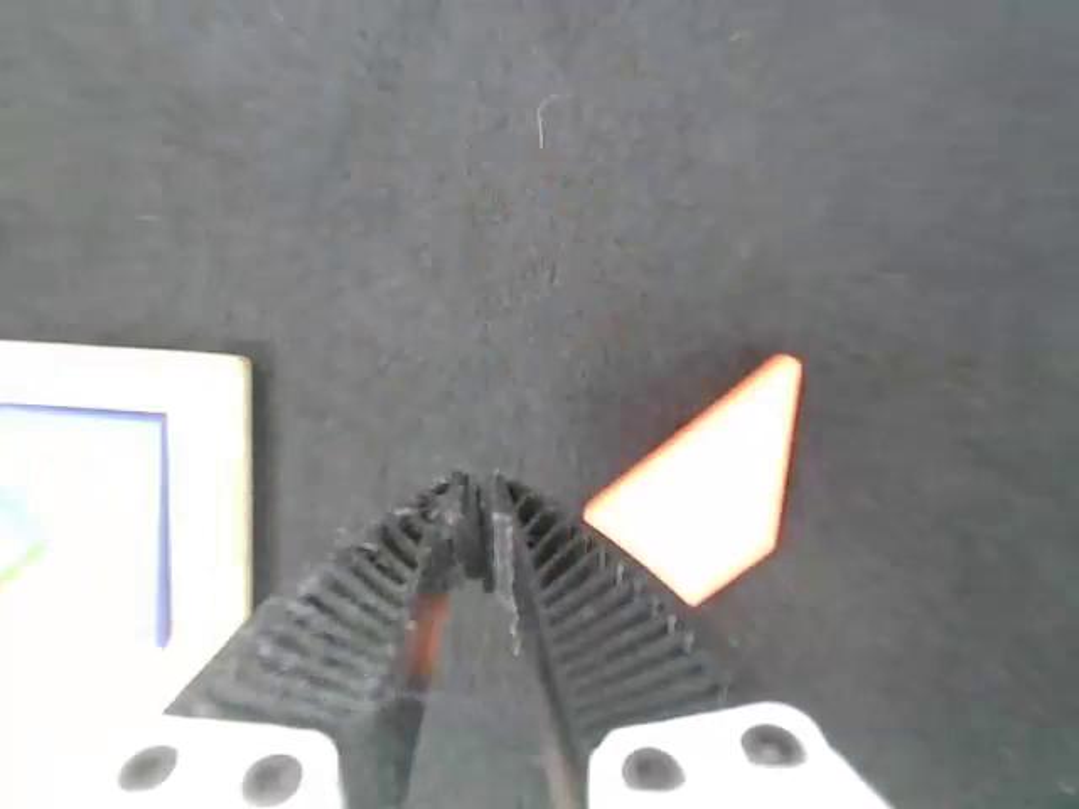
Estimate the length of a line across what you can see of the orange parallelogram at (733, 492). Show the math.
Actual span ≈ 3.1 cm
Endpoints: (683, 428), (774, 545)
Apparent span = √((774 - 683)² + (545 - 428)²) = 148 px
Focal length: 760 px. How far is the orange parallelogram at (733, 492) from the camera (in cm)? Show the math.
Distance = focal length × actual span / apparent span = 760 × 3.1 / 148 = 15.9 cm
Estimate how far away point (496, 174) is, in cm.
14.5
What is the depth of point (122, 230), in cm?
15.0
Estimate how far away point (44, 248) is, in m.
0.151
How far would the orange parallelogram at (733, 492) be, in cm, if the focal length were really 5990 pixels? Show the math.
Distance = focal length × actual span / apparent span = 5990 × 3.1 / 148 = 125.5 cm
